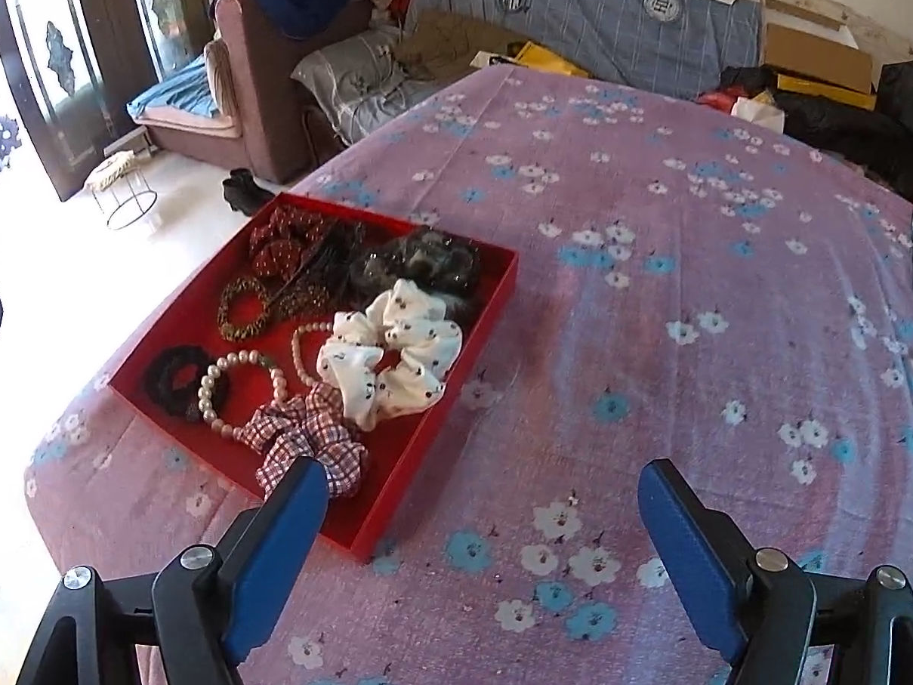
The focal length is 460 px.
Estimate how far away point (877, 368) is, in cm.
30.1
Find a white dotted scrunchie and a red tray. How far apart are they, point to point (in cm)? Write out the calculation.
White dotted scrunchie: at (405, 322), depth ≈ 26.7 cm
Red tray: at (195, 325), depth ≈ 32.7 cm
Offset in the image plane ≈ 19.0 cm
Depth offset = 32.7 - 26.7 = 6.0 cm
Straight-line distance = sqrt(offset in the image plane^2 + depth offset^2) = sqrt(19.0^2 + 6.0^2) = 19.9 cm
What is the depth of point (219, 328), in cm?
32.7
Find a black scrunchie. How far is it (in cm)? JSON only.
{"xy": [174, 400], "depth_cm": 28.1}
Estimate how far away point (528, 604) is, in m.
0.217
